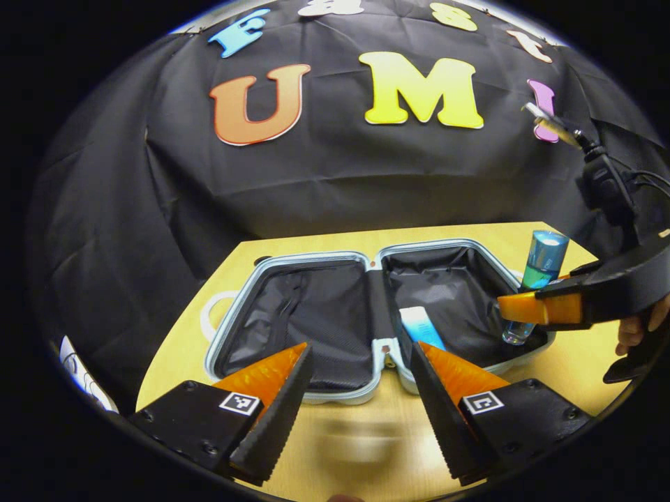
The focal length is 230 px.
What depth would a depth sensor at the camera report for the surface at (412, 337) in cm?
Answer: 27.5 cm.
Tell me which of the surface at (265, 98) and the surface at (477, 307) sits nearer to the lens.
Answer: The surface at (477, 307).
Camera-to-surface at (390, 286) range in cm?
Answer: Somewhere near 38.4 cm.
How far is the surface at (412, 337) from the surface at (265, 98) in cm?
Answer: Just about 71.9 cm.
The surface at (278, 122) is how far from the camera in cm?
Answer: It's 49.4 cm away.
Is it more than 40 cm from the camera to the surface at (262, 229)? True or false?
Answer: true
